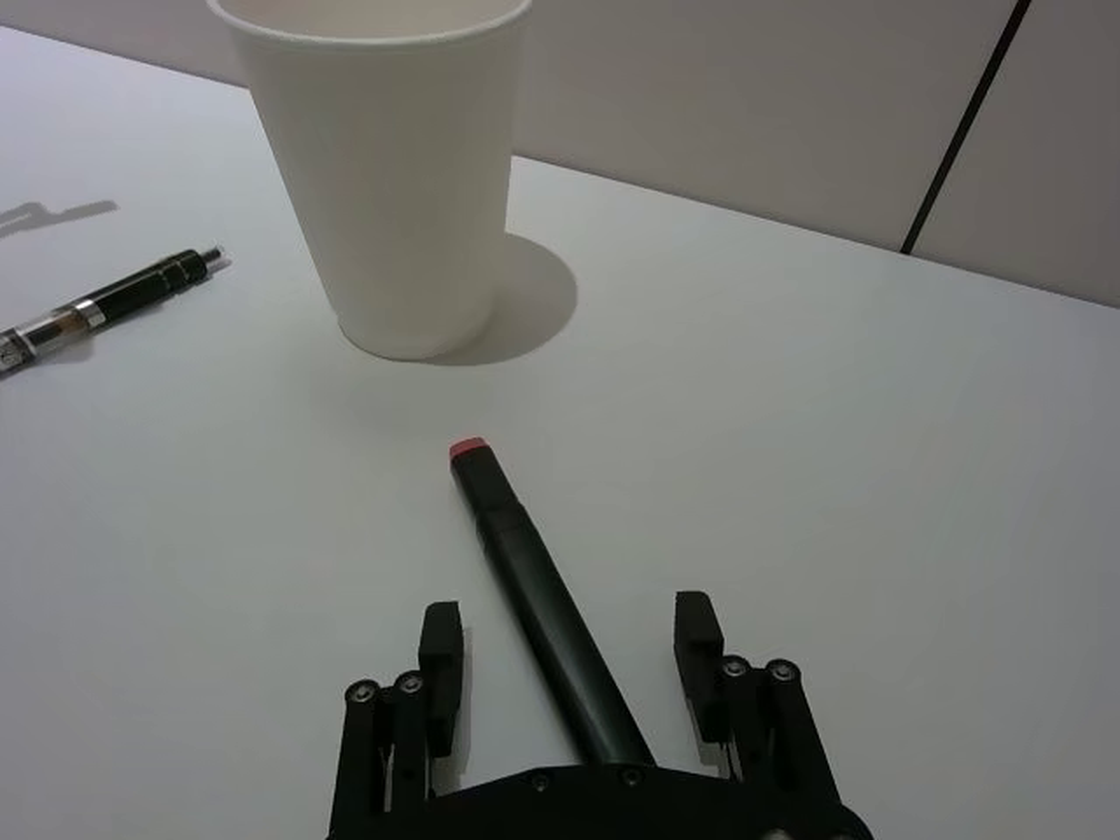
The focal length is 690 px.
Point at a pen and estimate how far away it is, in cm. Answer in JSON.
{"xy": [604, 730], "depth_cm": 16.5}
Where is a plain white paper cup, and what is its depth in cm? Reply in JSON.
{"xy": [382, 97], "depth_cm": 18.3}
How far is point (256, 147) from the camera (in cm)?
36.9
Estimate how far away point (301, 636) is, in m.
0.193
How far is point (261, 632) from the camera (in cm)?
19.3
